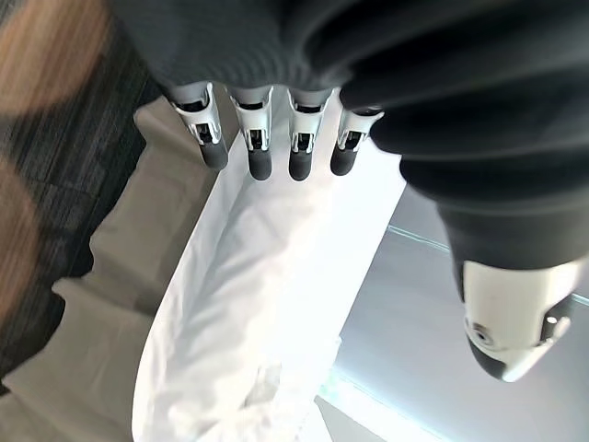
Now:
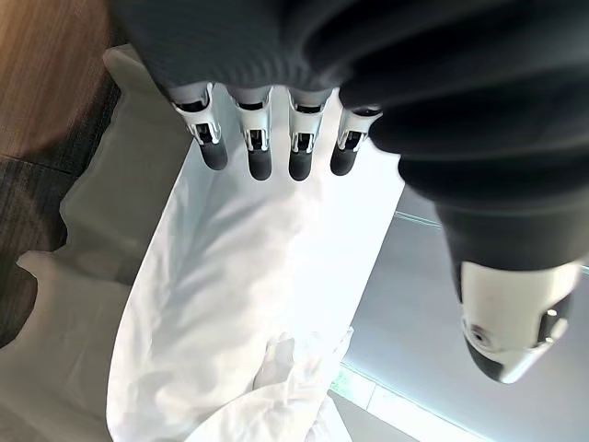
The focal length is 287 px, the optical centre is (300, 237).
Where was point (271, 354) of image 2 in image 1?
[262, 377]
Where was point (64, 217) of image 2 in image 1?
[93, 249]
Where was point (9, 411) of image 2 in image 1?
[36, 412]
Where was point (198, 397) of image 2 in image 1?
[201, 412]
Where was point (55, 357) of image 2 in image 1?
[78, 368]
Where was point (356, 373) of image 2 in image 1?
[343, 379]
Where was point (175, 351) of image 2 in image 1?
[185, 375]
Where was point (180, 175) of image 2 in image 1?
[197, 227]
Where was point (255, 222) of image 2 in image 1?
[256, 271]
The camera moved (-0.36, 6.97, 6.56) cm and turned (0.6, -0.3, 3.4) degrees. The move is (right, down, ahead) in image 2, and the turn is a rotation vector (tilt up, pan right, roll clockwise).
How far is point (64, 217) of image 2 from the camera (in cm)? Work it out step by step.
In image 1: (93, 249)
Lens distortion: small
Without the rotation = (93, 249) rotated by (-0.6, 0.3, -3.4) degrees = (96, 264)
Shift in y = 264 − 217 = 47 px
Pixels from centre = 264 − 237 = 27 px
Depth = (focal length × move down − pixels from centre × move ahead) ÷ shift = (287 × 6.97 − 27 × 6.56) ÷ 47 = (2000.39 − 177.12) ÷ 47 = 1823.27 ÷ 47 = 38.8 cm
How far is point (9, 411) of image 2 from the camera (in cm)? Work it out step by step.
In image 1: (36, 412)
Lens distortion: too large to triangulate
Depth ≈ 37.5 cm
